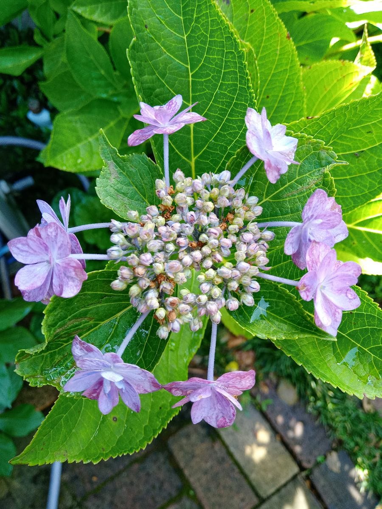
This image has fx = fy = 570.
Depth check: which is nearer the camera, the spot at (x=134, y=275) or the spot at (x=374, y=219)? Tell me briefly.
Should be the spot at (x=134, y=275).
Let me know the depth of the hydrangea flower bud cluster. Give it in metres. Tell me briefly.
Maybe 0.247 metres.
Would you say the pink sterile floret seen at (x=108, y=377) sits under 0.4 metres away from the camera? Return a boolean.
true
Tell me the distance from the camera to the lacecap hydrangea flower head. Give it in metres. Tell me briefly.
Somewhere near 0.241 metres.
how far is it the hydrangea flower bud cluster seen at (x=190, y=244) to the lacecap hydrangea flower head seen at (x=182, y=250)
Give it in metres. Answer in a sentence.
My estimate is 0.007 metres.
